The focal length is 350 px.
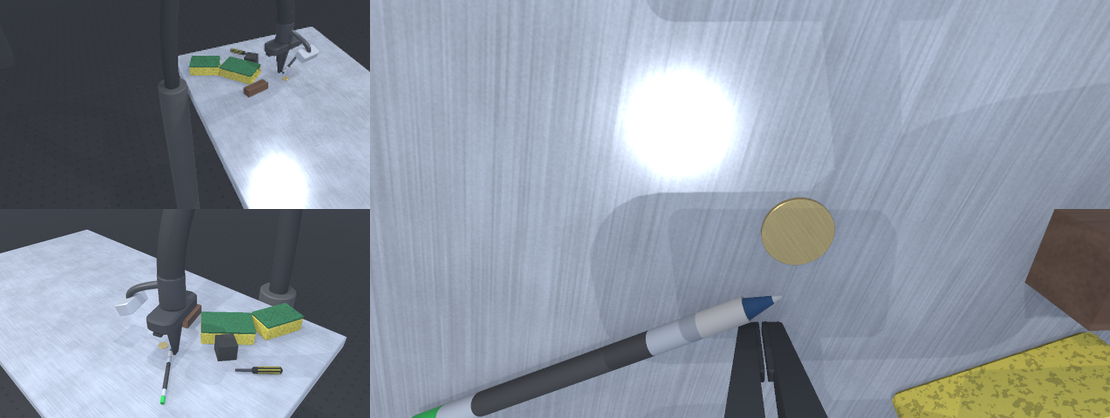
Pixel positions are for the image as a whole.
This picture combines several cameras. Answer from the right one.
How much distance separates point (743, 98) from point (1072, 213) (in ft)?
0.323

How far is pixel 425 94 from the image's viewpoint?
0.084 m

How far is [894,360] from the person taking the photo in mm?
124

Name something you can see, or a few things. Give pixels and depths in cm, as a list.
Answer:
- coin (797,231): 10.0 cm
- pen (606,359): 10.9 cm

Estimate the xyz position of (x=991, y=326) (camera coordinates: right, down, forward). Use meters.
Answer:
(0.085, 0.040, 0.119)

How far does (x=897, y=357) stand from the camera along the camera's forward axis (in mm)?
123

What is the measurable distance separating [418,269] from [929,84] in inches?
5.90

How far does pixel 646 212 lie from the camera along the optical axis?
3.85 inches

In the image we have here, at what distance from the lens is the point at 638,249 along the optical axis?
103 mm

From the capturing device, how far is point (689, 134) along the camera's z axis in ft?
0.294

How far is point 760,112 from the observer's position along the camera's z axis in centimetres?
8.8

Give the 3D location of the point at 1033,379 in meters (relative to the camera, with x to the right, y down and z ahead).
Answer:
(0.095, 0.055, 0.113)

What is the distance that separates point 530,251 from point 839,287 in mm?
93

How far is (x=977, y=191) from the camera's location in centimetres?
9.9
